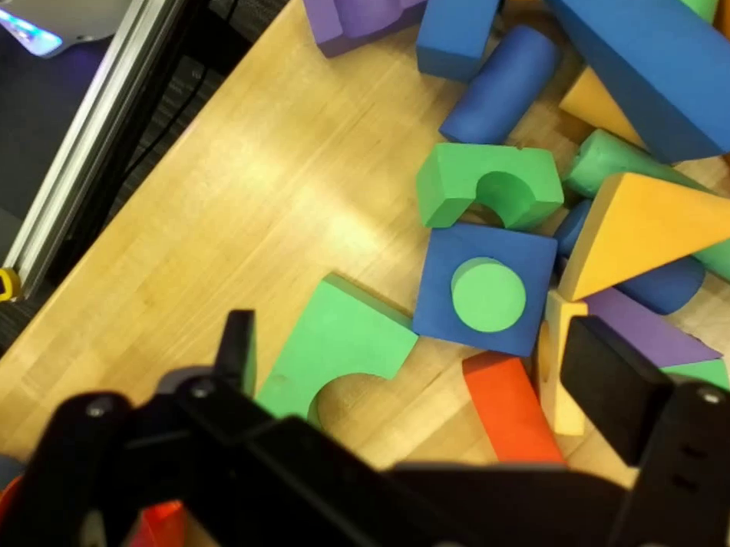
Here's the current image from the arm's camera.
Operator: Compute the depth of the small green arch block located at (485, 159) in camera coordinates. Measure in centimetres. No need to be exact.
Robot: about 33cm
Operator: Compute the depth of the red block located at (512, 412) in camera coordinates. Measure in centimetres. No need to be exact.
Robot: about 36cm
Operator: Compute the depth of the tabletop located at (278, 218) in camera coordinates. Measure in centimetres. No need to be exact.
Robot: about 42cm
Operator: Compute the depth of the upright green cylinder in camera coordinates. Measure in centimetres. No need to be exact.
Robot: about 31cm
Operator: What width must the gripper clear to close on the upright green cylinder (centimetres)? No need to be exact.
Robot: about 4cm
